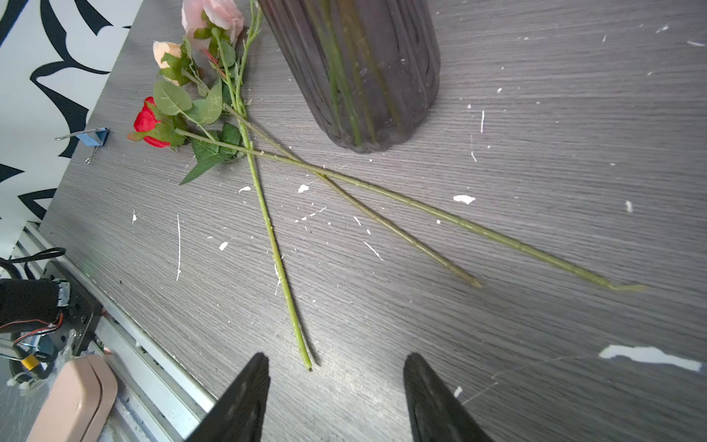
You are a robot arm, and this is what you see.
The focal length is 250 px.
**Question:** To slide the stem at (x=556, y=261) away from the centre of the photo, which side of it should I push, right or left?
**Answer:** Left

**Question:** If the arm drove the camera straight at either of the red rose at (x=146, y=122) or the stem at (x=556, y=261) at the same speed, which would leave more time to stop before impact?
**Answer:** The red rose

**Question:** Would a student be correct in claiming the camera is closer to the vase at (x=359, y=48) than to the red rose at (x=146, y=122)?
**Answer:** Yes

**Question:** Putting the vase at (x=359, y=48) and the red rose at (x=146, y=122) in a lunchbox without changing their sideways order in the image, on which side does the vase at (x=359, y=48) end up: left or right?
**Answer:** Right

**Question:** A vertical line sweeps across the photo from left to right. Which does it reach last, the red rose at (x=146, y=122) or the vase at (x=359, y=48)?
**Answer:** The vase

